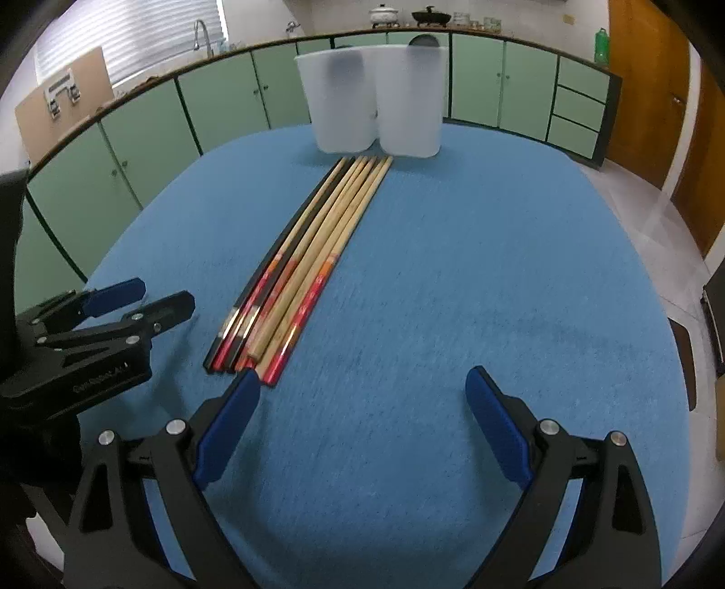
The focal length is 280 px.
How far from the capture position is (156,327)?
11.3 centimetres

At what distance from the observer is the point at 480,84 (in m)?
1.354

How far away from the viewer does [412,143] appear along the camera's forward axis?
25.2 cm

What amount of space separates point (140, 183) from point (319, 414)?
1421 mm

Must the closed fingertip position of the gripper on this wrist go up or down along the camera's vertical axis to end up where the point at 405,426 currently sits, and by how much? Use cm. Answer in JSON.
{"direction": "down", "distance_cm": 2.1}

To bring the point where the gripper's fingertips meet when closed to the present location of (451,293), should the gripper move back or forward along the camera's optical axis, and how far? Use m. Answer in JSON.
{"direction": "forward", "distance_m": 0.024}

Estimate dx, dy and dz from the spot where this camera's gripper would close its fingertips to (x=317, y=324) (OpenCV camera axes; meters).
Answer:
(-0.026, -0.021, 0.020)

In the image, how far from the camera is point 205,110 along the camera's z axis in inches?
40.67

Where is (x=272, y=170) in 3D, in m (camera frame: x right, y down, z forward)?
(-0.102, -0.140, 0.278)

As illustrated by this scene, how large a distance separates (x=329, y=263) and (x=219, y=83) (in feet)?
5.142

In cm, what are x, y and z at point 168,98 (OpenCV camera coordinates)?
(-92.6, -93.9, 81.5)

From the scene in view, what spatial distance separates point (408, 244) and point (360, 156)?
14.3 centimetres

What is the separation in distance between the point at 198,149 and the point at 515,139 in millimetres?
1463

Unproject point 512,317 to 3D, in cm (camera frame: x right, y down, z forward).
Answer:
(8.4, 1.2, 13.9)

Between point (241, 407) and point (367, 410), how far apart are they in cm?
5.5

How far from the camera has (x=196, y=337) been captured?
0.493 feet

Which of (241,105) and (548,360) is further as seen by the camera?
(241,105)

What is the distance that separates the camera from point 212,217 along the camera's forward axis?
234 millimetres

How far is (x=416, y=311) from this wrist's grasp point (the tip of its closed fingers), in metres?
0.044

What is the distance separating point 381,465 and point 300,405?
0.154ft

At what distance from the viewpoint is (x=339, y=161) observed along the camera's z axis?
266 millimetres

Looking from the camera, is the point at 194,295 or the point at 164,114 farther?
the point at 164,114

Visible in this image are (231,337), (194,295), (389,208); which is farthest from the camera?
(389,208)

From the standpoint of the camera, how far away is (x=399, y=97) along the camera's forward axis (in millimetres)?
212

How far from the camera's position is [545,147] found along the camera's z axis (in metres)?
0.295

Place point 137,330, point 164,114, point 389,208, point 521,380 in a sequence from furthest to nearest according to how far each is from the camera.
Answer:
point 164,114 → point 389,208 → point 521,380 → point 137,330
